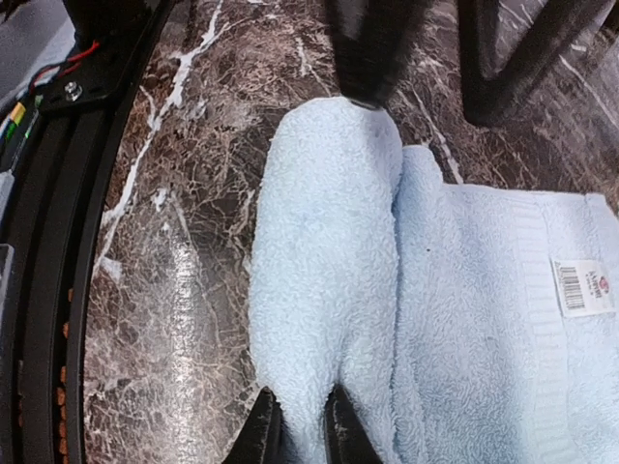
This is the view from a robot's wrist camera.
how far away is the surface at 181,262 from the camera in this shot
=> about 14.0 centimeters
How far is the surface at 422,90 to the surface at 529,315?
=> about 14.9 centimeters
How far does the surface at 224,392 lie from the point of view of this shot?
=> about 11.8 centimeters
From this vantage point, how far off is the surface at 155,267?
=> about 13.8 centimeters
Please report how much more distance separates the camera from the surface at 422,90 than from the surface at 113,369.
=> about 7.4 centimeters
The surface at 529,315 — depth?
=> about 12.1 centimeters
